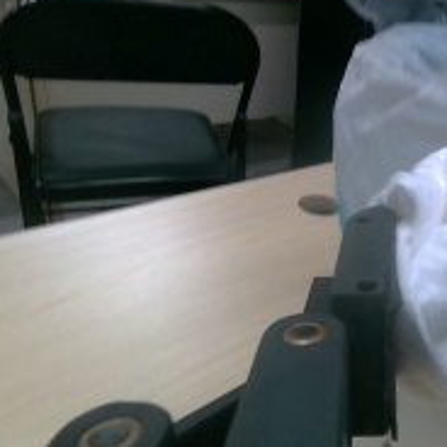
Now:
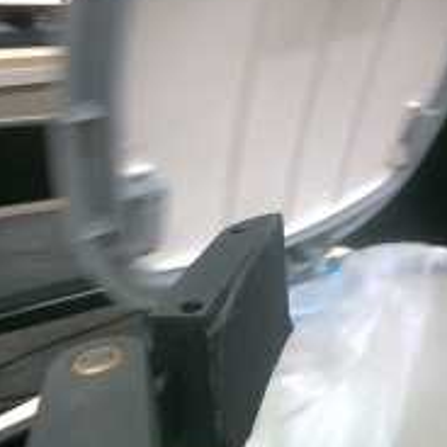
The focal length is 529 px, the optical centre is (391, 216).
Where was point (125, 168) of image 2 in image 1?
out of view
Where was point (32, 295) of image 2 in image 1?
[118, 171]
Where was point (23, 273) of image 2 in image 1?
[111, 152]
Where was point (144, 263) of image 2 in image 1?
out of view
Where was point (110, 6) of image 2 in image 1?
out of view
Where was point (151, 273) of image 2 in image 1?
out of view
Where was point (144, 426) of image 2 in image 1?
on the gripper
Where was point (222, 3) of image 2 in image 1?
out of view
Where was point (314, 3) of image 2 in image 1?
out of view
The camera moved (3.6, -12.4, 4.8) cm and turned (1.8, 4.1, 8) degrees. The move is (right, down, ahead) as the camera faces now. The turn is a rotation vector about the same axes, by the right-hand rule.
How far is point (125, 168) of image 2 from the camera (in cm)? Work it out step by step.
In image 1: out of view, so can't triangulate
Estimated depth ~ 15.3 cm
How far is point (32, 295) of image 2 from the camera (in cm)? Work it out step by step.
In image 1: (118, 171)
Lens distortion: small
With the camera's turn undone = (118, 171) rotated by (-1.8, -4.1, -8) degrees = (66, 229)
Parallax in y = 229 - 295 = -66 px
Pixels from centre = 229 - 216 = 13 px
Depth = (focal length * move down - pixels from centre * move ahead) / parallax = (529 * (-12.4) - 13 * 4.8) / (-66) = (-6559.6 - 62.4) / (-66) = -6622 / (-66) = 100.3 cm
